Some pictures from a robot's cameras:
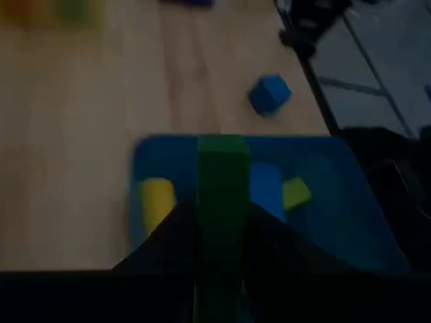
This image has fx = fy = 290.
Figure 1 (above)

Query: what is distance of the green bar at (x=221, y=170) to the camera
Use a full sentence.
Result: In this image, the depth of the green bar at (x=221, y=170) is roughly 77 mm.
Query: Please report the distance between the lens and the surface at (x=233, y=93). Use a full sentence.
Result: The distance from the camera to the surface at (x=233, y=93) is 328 mm.
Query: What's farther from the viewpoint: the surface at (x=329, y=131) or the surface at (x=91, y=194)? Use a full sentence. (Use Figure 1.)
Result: Ranking the surface at (x=329, y=131) and the surface at (x=91, y=194) by depth, the farther comes out as the surface at (x=329, y=131).
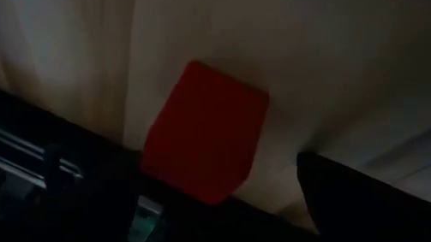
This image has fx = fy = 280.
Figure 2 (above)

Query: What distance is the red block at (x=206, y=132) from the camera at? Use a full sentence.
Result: Measured from the camera, the red block at (x=206, y=132) is 79 mm away.
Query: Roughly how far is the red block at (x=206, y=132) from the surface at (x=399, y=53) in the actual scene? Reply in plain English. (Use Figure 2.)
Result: Straight-line distance, the red block at (x=206, y=132) to the surface at (x=399, y=53): 51 mm.
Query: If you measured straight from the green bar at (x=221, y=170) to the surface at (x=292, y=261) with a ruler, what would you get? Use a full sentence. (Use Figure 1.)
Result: The distance from the green bar at (x=221, y=170) to the surface at (x=292, y=261) is 28 mm.
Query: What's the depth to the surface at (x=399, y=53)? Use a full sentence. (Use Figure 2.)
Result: The z-distance from the camera to the surface at (x=399, y=53) is 67 mm.
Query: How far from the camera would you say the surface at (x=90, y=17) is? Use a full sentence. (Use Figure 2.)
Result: The surface at (x=90, y=17) lies at roughly 89 mm from the camera.
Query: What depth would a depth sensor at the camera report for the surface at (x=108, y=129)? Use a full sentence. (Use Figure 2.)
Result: The photo places the surface at (x=108, y=129) at a depth of 143 mm.
